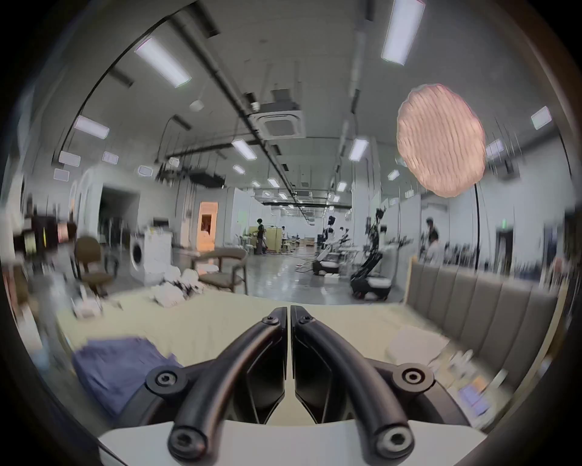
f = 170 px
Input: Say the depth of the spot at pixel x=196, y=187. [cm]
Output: ~723 cm
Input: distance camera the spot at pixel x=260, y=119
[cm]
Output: ~299 cm
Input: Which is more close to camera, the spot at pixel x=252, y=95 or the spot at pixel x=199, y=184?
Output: the spot at pixel x=252, y=95
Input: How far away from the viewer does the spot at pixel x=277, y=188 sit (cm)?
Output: ~839 cm
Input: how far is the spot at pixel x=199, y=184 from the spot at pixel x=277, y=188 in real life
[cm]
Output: ~382 cm
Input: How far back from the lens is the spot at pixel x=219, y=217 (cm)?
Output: ~738 cm
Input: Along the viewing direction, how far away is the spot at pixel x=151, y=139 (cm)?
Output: ~557 cm
